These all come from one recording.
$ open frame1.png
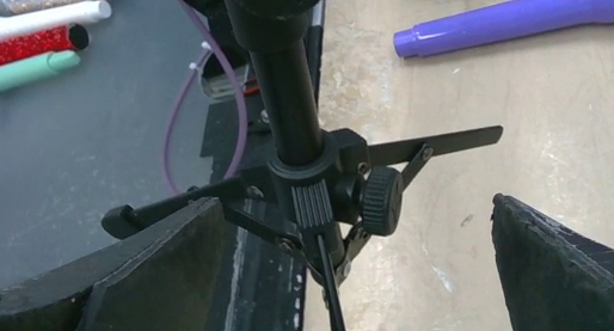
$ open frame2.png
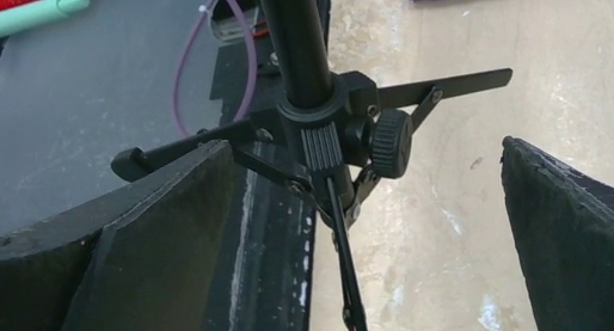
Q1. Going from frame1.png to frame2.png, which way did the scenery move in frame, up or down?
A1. Up.

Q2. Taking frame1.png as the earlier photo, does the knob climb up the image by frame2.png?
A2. Yes.

